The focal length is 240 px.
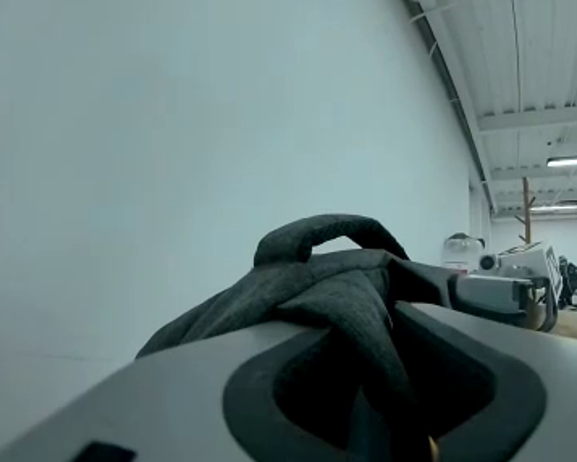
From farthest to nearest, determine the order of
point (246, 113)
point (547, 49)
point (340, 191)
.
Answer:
point (547, 49) > point (340, 191) > point (246, 113)

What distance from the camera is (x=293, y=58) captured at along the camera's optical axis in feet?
1.881

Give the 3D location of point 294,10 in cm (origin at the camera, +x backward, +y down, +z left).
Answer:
(-55.5, -63.3, 3.1)

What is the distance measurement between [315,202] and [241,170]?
22.8 centimetres

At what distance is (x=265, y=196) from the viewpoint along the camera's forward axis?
1.822 ft

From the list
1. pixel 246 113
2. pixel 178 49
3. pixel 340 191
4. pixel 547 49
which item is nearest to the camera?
pixel 178 49

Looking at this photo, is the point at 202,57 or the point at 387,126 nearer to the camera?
the point at 202,57

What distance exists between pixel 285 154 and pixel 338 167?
205 millimetres

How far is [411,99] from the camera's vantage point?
1.132 m

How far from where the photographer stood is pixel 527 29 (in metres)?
0.825

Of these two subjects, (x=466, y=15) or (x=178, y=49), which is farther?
(x=466, y=15)

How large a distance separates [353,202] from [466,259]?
3.531 ft

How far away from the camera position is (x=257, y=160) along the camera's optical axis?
21.08 inches

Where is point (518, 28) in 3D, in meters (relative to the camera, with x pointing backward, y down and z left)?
(-0.863, -1.520, -1.612)

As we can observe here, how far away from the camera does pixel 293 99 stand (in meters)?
0.586

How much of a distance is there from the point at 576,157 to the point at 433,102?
8.307 ft

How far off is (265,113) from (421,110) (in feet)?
3.966

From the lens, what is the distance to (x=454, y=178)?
6.070 ft

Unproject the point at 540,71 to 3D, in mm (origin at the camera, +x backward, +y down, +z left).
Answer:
(-1090, -1409, -2185)

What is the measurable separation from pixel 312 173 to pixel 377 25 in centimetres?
91.3

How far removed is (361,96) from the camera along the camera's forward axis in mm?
788

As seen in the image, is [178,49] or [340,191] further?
[340,191]

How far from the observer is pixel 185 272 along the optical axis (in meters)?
0.450
